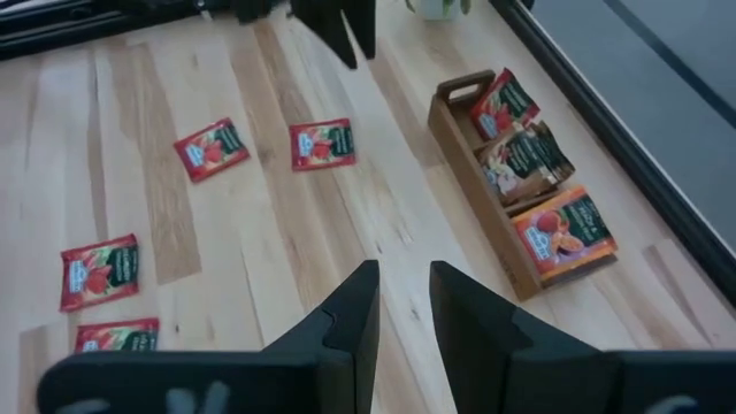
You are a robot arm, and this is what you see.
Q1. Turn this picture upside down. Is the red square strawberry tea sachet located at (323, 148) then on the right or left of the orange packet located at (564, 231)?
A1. right

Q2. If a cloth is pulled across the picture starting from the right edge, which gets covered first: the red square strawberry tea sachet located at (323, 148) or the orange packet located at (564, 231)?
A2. the orange packet

